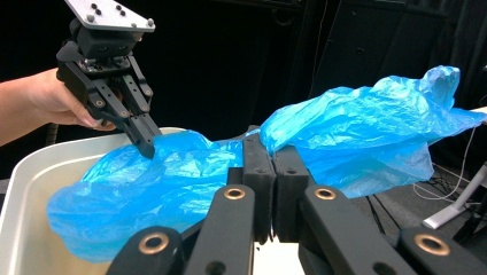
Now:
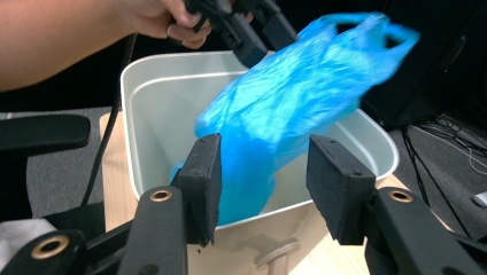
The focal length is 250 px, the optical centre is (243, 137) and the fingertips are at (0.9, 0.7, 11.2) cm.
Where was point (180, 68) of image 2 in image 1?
[83, 151]
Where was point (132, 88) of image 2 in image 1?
[32, 175]
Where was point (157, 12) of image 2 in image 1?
[65, 109]
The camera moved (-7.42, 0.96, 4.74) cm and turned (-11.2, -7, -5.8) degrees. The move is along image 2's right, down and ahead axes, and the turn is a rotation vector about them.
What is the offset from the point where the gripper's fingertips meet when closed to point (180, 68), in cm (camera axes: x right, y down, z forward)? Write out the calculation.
In image 1: (83, 151)
Lens distortion: small
Corrected for the turn = (83, 151) rotated by (11.2, 7, 5.8) degrees = (123, 89)
Parallax in x = 123 - 180 = -57 px
Pixels from centre = 123 - 243 = -120 px
Depth = (focal length × move right - pixels from centre × move ahead) / parallax = (250 × (-7.42) - (-120) × 4.74) / (-57) = (-1855 - (-568.8)) / (-57) = -1286.2 / (-57) = 22.6 cm
Right of the camera = (x - centre x) × depth / focal length = (180 - 243) × 22.6 / 250 = -5.7 cm
Down from the camera = (y - centre y) × depth / focal length = (68 - 137) × 22.6 / 250 = -6.2 cm
From the fingertips = (right, down, depth) - fingertips = (-5.7, -6.2, 22.6) - (0.9, 0.7, 11.2) = (-6.6, -6.9, 11.4) cm
Between the fingers? no
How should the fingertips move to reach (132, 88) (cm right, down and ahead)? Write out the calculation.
In image 1: (32, 175)
Lens distortion: small
Corrected for the turn = (32, 175) rotated by (11.2, 7, 5.8) degrees = (80, 107)
Parallax in x = 80 - 132 = -52 px
Pixels from centre = 80 - 243 = -163 px
Depth = (focal length × move right - pixels from centre × move ahead) / parallax = (250 × (-7.42) - (-163) × 4.74) / (-52) = (-1855 - (-772.62)) / (-52) = -1082.38 / (-52) = 20.8 cm
Right of the camera = (x - centre x) × depth / focal length = (132 - 243) × 20.8 / 250 = -9.2 cm
Down from the camera = (y - centre y) × depth / focal length = (88 - 137) × 20.8 / 250 = -4.1 cm
From the fingertips = (right, down, depth) - fingertips = (-9.2, -4.1, 20.8) - (0.9, 0.7, 11.2) = (-10.1, -4.8, 9.6) cm
Between the fingers? no
